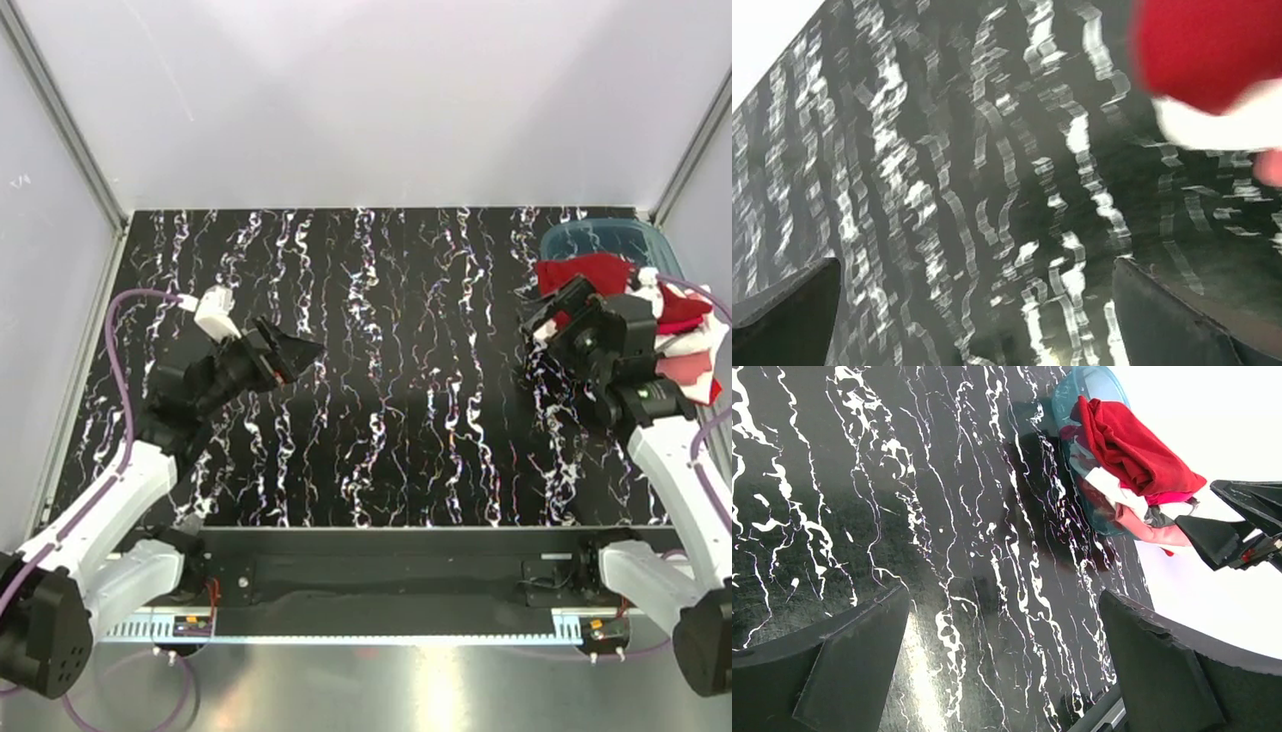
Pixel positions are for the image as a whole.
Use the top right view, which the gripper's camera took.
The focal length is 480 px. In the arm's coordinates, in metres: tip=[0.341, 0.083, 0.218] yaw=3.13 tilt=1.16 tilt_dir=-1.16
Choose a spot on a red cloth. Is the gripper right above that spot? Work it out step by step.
Red cloth: pixel (1244, 9)
Going straight down, the gripper lands at: (1204, 268)
Offset right in the picture ≈ 0.070 m
Offset up in the picture ≈ 0.080 m
Picture right, in the arm's axes = (cos(yaw), sin(yaw)) = (cos(3.13), sin(3.13)) = (-1.000, 0.012)
Picture up, in the arm's axes = (-sin(yaw), cos(yaw)) = (-0.012, -1.000)
Move = offset right × picture right + offset up × picture up = 0.070 × (-1.000, 0.012) + 0.080 × (-0.012, -1.000) = (-0.071, -0.079) m
Target = tip + move = (0.341, 0.083) + (-0.071, -0.079) = (0.270, 0.004) m
Length of the move = √((-0.071)² + (-0.079)²) = 0.106 m
Lined up (within 0.02 m)? 0.106 ≥ 0.02, so no
